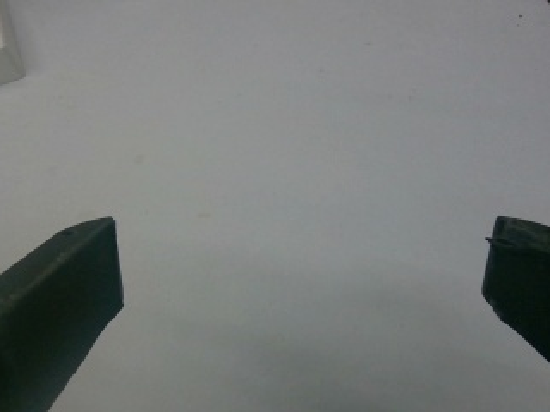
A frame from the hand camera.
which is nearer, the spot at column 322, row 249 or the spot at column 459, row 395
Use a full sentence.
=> For the spot at column 322, row 249 versus the spot at column 459, row 395, closer to the camera is the spot at column 459, row 395.
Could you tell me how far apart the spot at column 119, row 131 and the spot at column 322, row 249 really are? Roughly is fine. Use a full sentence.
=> The Euclidean distance from the spot at column 119, row 131 to the spot at column 322, row 249 measures 6 in.
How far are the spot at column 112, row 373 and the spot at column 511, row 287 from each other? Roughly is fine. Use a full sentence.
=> Going straight from the spot at column 112, row 373 to the spot at column 511, row 287 covers 5 in.
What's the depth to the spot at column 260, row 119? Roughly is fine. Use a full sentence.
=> The spot at column 260, row 119 appears at a camera distance of 9 in.
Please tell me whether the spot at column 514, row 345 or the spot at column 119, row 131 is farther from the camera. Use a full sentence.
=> Of the spot at column 514, row 345 and the spot at column 119, row 131, the camera is farther from the spot at column 119, row 131.
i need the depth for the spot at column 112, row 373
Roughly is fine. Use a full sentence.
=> The photo places the spot at column 112, row 373 at a depth of 5 in.
